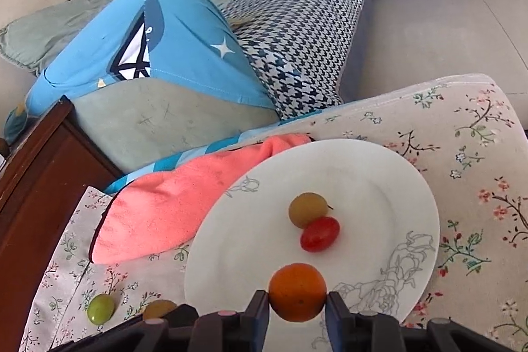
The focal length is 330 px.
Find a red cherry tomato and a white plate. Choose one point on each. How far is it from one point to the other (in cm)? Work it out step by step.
Red cherry tomato: at (320, 233), depth ~ 23.6 cm
White plate: at (379, 264), depth ~ 22.0 cm
Gap in the image plane ~ 4.4 cm
Depth gap = 23.6 - 22.0 = 1.6 cm
Distance = sqrt(gap in the image plane**2 + depth gap**2) = sqrt(4.4**2 + 1.6**2) = 4.7 cm
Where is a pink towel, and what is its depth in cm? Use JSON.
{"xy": [162, 209], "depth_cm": 34.2}
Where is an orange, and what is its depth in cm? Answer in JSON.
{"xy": [298, 288], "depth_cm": 13.7}
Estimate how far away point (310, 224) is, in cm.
24.9
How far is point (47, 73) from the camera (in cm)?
40.1
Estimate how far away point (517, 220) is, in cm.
19.5
